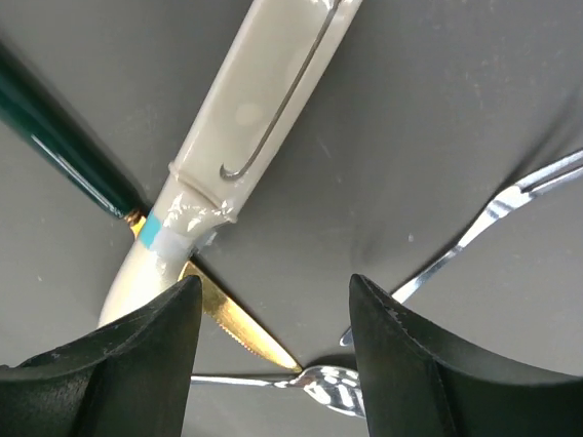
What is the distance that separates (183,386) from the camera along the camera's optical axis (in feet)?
0.382

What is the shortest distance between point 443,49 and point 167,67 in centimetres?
7.9

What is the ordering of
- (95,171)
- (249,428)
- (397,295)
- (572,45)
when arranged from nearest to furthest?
1. (572,45)
2. (95,171)
3. (397,295)
4. (249,428)

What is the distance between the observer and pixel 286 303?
17.4 cm

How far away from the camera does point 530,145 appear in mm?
123

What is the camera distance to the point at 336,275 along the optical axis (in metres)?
0.161

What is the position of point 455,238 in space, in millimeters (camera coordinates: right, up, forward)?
(59, -7, 145)

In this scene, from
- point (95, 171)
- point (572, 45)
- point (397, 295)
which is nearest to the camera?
point (572, 45)

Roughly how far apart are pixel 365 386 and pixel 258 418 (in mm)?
138

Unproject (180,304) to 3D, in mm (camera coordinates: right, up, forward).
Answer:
(-32, -24, 113)

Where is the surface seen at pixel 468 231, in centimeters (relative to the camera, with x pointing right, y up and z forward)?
(6.3, -0.5, 14.3)

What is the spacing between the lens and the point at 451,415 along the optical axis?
2.41 inches

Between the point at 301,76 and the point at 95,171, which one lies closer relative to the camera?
the point at 301,76

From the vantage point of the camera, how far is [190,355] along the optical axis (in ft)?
0.409

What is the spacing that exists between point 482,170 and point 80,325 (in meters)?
0.194

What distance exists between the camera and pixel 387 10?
0.346ft

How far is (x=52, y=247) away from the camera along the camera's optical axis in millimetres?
168

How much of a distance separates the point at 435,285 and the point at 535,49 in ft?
0.291

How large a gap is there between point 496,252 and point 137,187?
133mm

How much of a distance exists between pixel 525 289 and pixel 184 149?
0.451 feet

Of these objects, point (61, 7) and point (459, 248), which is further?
point (459, 248)

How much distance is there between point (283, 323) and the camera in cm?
18.2
